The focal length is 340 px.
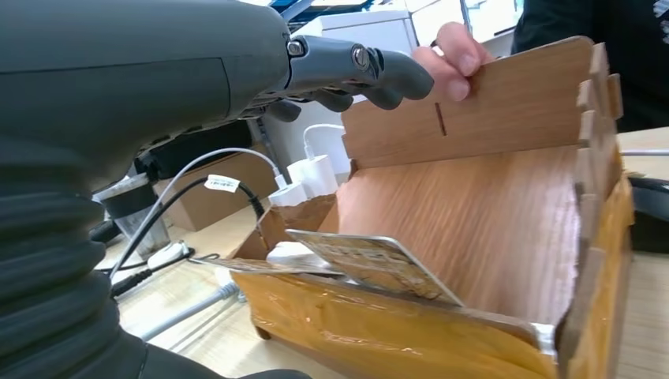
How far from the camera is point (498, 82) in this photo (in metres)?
0.22

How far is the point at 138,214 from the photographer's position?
593 millimetres

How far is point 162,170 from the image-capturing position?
655mm

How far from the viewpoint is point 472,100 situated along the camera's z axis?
23.9cm

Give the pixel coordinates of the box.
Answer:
[489,222]

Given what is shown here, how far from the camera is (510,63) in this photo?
21.5 centimetres

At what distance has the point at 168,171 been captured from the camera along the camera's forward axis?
65.9cm
